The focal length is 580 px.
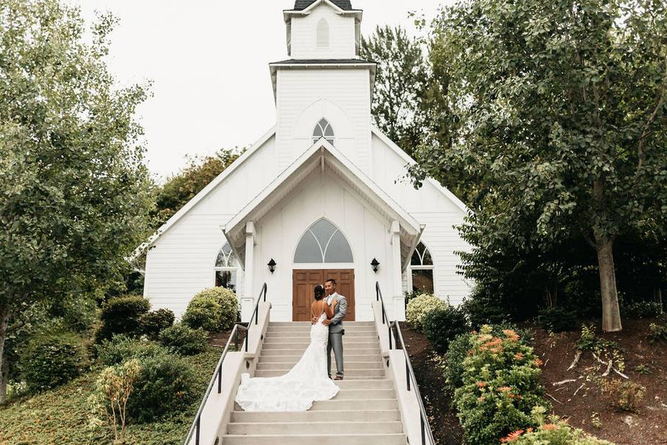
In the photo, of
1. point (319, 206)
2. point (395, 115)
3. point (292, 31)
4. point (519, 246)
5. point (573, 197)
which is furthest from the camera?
point (395, 115)

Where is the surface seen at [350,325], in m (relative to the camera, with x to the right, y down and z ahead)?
(0.40, 2.34, 13.21)

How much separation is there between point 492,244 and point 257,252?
581cm

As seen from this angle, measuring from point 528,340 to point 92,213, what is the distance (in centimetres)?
983

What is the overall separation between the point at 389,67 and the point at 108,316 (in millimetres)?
25568

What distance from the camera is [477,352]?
9957 millimetres

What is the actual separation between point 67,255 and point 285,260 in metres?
5.11

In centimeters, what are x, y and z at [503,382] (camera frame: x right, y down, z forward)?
(267, 252, 915)

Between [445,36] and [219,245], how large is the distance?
12281mm

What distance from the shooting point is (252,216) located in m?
14.4

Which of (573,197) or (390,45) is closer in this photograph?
(573,197)

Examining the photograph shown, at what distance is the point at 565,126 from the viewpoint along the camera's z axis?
11.5 metres

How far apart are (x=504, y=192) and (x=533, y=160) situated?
86 cm

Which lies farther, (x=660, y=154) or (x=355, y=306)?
(x=355, y=306)

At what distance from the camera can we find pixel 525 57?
1125 centimetres

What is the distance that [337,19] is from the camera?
78.4ft

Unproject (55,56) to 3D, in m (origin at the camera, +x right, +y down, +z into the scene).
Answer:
(-6.41, -3.83, 13.36)

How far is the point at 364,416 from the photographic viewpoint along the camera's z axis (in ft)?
30.3

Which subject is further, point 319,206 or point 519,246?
point 319,206

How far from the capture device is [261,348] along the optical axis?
12.1 metres

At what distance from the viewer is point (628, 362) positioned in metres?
10.2

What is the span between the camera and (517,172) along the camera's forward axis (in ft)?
35.4

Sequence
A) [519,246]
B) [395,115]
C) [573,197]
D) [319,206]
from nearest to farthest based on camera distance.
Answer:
[573,197] < [519,246] < [319,206] < [395,115]
